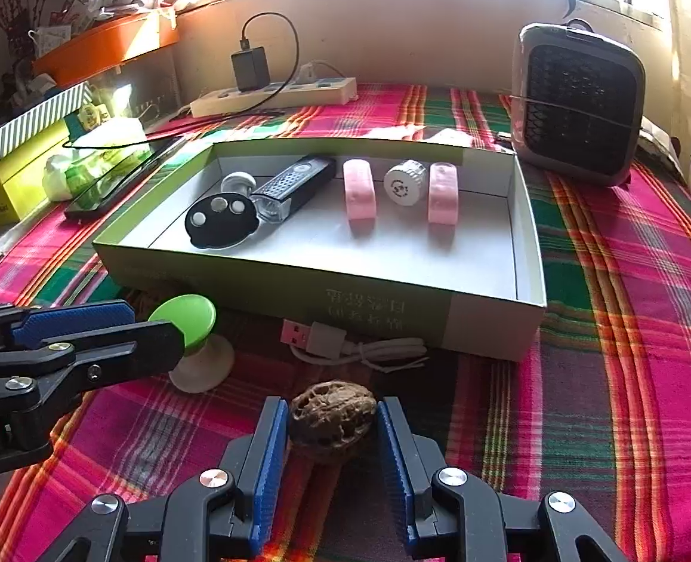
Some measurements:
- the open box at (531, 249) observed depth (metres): 0.159
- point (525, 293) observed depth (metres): 0.160
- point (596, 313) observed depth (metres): 0.163
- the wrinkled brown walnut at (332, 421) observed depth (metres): 0.108
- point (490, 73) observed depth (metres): 0.482
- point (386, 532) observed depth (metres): 0.102
